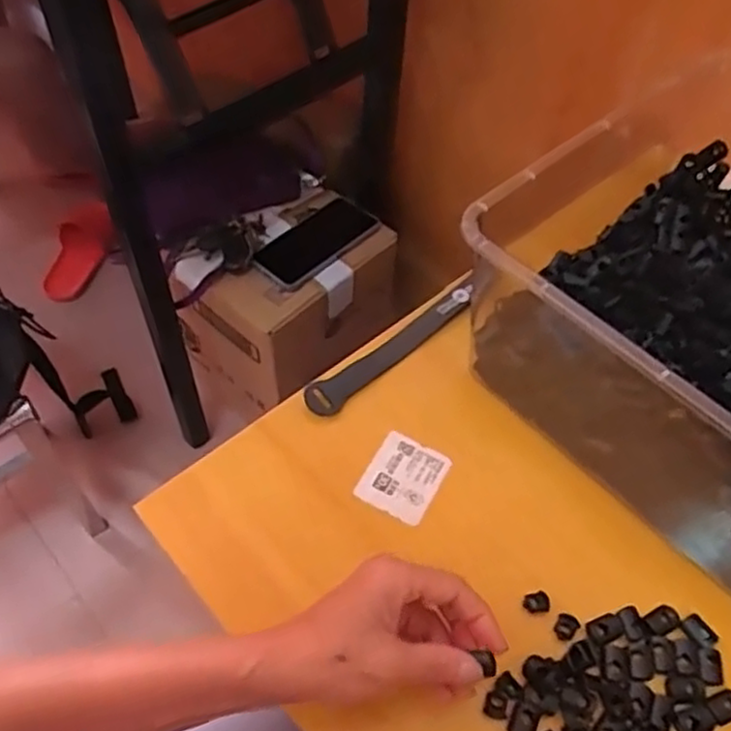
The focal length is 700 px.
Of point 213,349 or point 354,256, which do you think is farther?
point 213,349

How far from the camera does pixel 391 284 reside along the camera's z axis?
98.8cm

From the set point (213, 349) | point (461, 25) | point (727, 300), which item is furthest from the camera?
point (213, 349)

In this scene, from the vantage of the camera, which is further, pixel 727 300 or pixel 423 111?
pixel 423 111

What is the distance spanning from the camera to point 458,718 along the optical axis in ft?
1.296

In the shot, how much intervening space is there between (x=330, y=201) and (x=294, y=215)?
0.168ft

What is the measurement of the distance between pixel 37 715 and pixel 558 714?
0.277m

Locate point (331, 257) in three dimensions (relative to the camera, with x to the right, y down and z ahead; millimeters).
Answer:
(-44, -137, 896)

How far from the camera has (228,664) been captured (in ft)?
1.084

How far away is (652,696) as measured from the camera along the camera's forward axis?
0.399 metres

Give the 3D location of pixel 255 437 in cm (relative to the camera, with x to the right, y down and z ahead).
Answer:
(-7.9, 5.1, 49.0)

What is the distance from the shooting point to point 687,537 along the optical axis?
46.1cm

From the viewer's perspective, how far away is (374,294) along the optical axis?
0.983m

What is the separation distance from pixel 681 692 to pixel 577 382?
0.644 ft

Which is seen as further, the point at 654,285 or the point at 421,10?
the point at 421,10

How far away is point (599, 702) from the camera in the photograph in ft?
1.296

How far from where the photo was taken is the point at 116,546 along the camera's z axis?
984mm

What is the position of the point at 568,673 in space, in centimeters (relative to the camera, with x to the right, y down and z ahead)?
(11.8, 17.9, 40.4)

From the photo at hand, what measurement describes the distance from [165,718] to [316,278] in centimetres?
62.4

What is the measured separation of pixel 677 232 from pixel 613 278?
86mm

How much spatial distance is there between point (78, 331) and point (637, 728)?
0.998 meters

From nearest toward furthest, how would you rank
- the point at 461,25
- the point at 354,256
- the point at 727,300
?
the point at 727,300 → the point at 461,25 → the point at 354,256

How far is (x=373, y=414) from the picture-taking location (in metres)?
0.508
